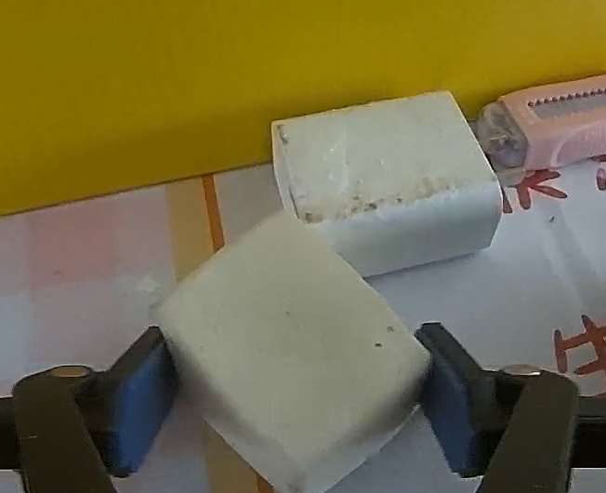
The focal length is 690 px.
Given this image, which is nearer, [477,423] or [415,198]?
[477,423]

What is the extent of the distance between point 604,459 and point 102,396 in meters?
0.08

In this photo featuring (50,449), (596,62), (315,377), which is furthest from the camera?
(596,62)

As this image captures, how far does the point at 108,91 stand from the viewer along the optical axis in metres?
0.16

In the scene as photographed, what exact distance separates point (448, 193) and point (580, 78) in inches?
3.00

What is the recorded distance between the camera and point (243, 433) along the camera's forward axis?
0.430ft

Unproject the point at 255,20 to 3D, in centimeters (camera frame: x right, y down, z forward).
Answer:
(-1.1, -5.2, 15.6)

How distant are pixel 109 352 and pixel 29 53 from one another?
75 millimetres

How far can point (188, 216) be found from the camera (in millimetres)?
191

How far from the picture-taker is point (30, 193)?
0.18 m

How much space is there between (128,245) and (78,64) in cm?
5.4

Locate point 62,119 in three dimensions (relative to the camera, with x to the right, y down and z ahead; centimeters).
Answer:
(-6.1, -3.1, 16.6)

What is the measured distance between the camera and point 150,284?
7.08 inches

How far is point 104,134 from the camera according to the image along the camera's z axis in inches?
6.84

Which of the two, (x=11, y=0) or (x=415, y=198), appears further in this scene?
(x=415, y=198)

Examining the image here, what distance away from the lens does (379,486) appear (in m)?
0.15

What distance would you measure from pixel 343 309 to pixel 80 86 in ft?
0.27

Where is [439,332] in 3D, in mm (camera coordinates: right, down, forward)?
(28, 18, 142)

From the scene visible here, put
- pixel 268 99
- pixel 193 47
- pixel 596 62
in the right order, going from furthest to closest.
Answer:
1. pixel 596 62
2. pixel 268 99
3. pixel 193 47

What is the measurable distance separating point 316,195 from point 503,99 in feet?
0.24

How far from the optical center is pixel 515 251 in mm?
185

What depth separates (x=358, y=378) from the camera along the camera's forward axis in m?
0.13

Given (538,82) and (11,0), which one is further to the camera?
(538,82)
